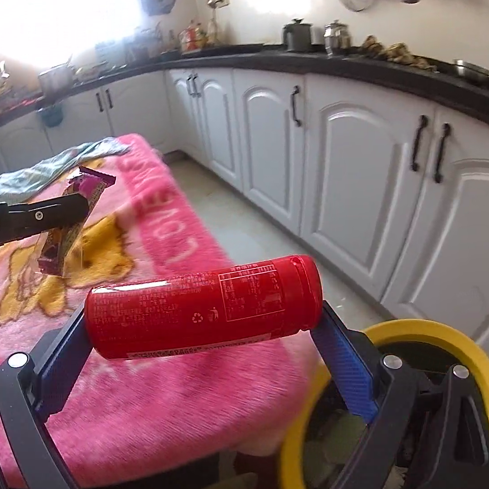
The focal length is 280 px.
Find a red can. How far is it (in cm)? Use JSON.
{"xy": [204, 309], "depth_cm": 9.4}
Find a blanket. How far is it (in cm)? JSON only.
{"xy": [163, 239], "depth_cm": 35.0}
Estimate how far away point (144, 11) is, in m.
1.67
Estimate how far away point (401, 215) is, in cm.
53.9
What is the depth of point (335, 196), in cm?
74.7
